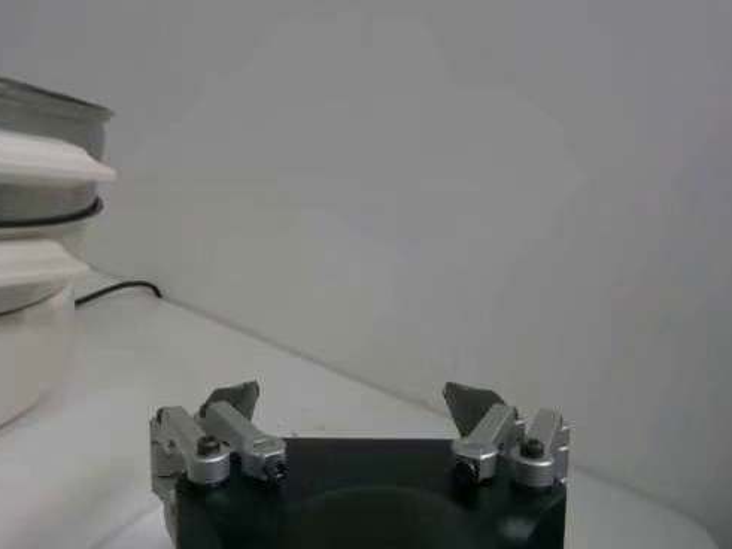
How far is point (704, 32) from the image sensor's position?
43.1 centimetres

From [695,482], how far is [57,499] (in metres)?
0.538

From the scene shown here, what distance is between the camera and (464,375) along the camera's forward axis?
529 millimetres

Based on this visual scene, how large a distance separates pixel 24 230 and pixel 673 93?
0.511 meters

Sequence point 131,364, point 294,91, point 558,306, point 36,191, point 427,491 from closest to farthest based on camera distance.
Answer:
point 427,491 → point 36,191 → point 131,364 → point 558,306 → point 294,91

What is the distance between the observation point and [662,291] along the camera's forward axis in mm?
464

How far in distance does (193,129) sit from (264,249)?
0.567ft

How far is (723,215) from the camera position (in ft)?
1.453

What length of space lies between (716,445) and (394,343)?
312 millimetres

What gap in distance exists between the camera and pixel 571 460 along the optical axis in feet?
1.675

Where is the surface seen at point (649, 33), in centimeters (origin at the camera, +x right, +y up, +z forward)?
(24.6, 21.0, 44.2)

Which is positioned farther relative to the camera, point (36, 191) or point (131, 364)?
point (131, 364)

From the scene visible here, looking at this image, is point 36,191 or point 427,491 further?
point 36,191

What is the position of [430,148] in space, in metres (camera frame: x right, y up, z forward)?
(0.064, 0.129, 0.506)

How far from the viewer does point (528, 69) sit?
0.471 meters

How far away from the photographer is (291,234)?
1.846 feet

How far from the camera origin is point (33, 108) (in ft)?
0.813

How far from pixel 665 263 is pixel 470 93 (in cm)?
24.0

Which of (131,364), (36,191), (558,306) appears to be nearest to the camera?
(36,191)

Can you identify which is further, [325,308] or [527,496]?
[325,308]

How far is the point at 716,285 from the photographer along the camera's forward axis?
1.483 feet

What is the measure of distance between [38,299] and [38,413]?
0.328ft

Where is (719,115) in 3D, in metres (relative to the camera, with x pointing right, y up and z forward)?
(0.299, 0.135, 0.435)
